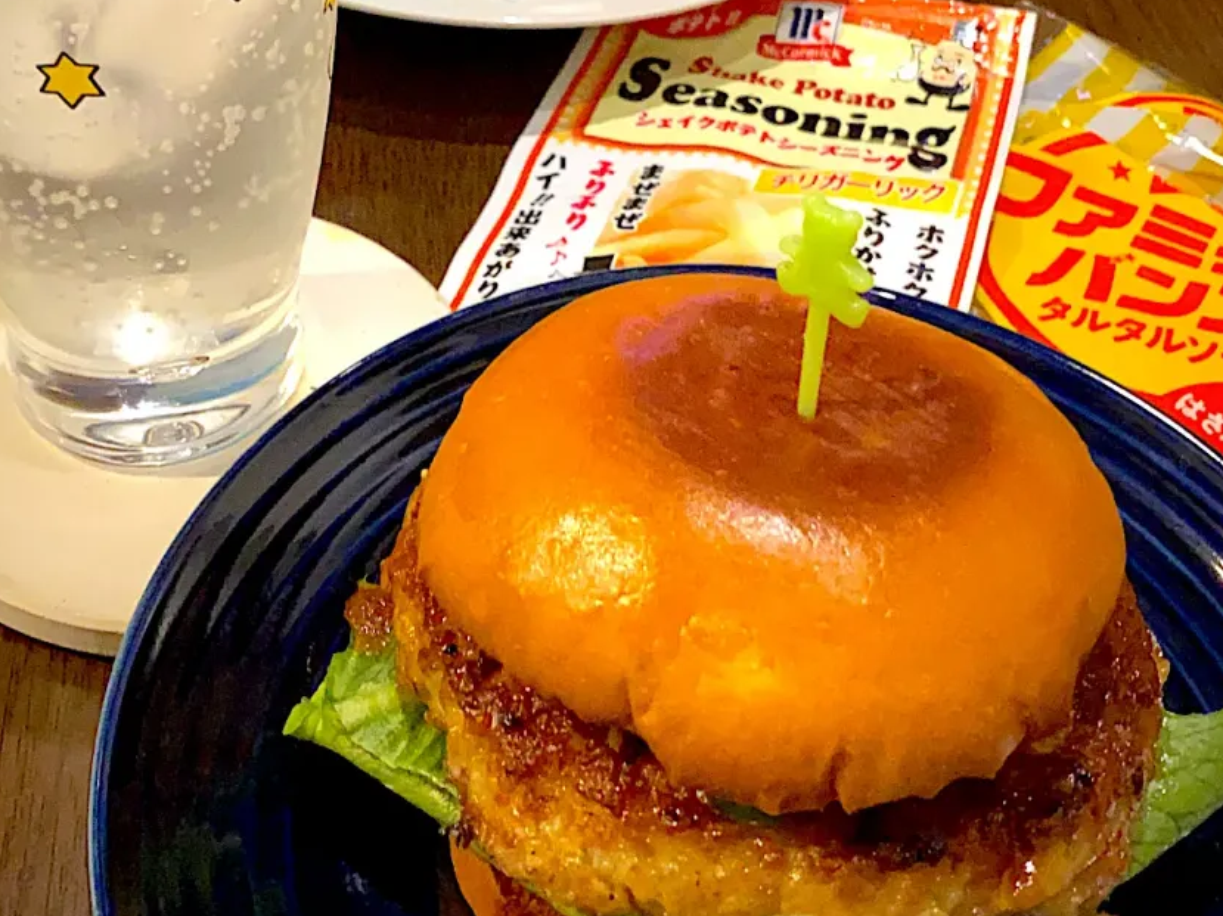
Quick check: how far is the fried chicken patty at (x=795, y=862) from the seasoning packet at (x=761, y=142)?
Approx. 187 millimetres.
